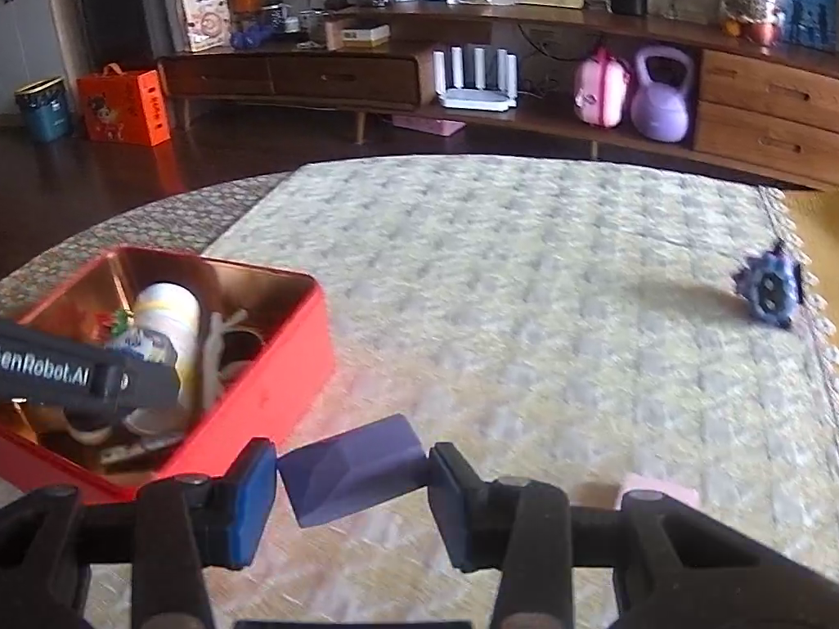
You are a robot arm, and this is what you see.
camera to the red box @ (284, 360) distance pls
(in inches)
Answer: I'd say 13.0 in.
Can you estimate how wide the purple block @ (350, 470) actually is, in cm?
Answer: 1.8 cm
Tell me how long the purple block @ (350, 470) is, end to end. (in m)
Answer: Roughly 0.033 m.
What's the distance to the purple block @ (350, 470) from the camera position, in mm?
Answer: I'd estimate 133 mm.
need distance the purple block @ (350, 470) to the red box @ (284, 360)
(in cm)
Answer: Just about 20.1 cm.
